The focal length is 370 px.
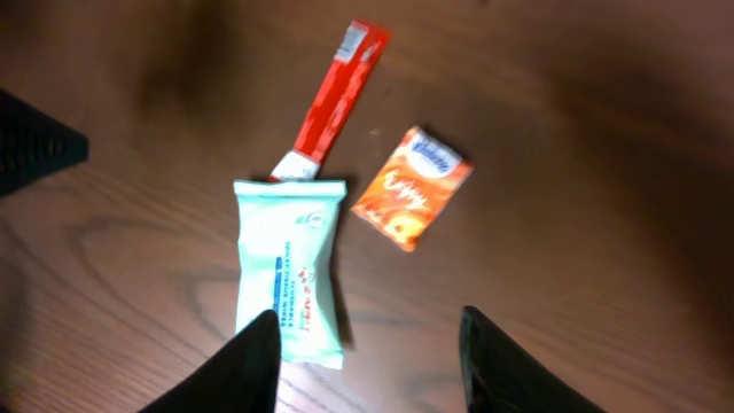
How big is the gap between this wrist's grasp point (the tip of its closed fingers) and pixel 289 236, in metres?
0.18

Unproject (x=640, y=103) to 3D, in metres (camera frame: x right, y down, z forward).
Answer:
(0.205, -0.075, 0.272)

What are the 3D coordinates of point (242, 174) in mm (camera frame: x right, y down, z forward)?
(-97, -24, 299)

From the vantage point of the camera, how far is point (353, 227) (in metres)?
0.28

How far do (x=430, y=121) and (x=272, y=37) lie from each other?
5.94 inches

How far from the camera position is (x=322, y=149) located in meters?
0.28

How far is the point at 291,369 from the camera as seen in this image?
278mm

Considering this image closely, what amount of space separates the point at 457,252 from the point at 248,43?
0.24 metres

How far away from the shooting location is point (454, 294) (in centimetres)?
27.1

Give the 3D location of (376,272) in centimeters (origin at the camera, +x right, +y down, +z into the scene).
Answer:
(1.0, 5.0, 27.9)

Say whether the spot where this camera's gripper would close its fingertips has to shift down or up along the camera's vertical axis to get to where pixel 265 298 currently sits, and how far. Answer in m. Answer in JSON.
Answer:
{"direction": "down", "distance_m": 0.032}

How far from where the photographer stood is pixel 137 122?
12.44 inches

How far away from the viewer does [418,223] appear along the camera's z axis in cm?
24.9

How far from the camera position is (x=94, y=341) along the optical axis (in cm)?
29.7

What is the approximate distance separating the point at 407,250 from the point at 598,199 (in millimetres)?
143

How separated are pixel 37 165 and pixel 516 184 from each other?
0.30 metres

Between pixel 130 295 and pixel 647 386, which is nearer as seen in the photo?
pixel 647 386

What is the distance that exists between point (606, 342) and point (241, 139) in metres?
0.31

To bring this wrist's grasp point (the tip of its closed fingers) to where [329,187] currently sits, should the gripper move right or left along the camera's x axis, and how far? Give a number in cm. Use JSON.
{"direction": "left", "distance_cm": 2.4}

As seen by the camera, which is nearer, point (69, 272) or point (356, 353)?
point (356, 353)

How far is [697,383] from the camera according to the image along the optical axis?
24.8cm

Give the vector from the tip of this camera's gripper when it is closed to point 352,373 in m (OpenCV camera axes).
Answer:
(-0.008, 0.089, 0.178)

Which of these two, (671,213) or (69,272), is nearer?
(671,213)

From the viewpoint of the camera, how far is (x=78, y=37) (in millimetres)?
332

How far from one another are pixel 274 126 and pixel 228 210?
77 millimetres
